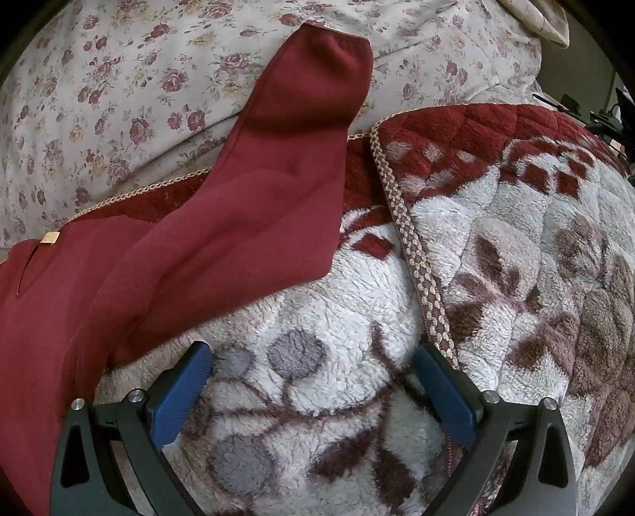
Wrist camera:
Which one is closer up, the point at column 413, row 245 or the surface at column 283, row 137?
point at column 413, row 245
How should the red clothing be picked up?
Gently pinch a fold and lift slowly.
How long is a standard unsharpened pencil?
About 19 cm (7.5 inches).
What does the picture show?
Two gripper jaws with blue pads face a dark red piece of clothing lying on a fluffy patterned blanket, with floral fabric behind it.
